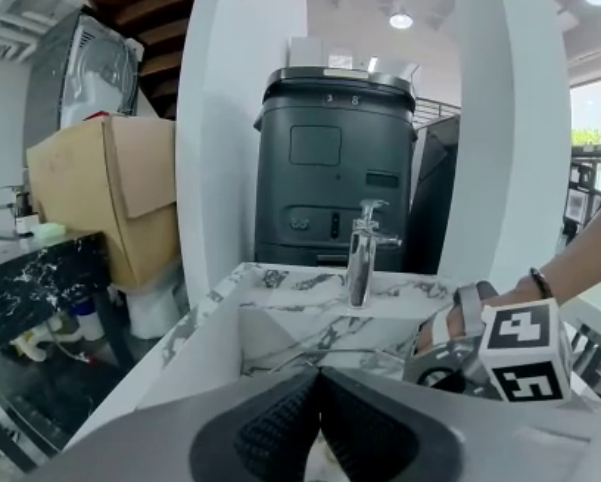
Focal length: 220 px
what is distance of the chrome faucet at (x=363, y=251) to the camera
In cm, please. 34.4 centimeters
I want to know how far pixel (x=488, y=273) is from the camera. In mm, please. 394 millimeters
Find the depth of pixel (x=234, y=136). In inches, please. 34.5 inches
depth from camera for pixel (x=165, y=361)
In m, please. 0.172 meters
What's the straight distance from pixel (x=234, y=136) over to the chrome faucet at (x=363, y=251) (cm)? 79.0 centimeters
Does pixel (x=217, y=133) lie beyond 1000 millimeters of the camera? nope
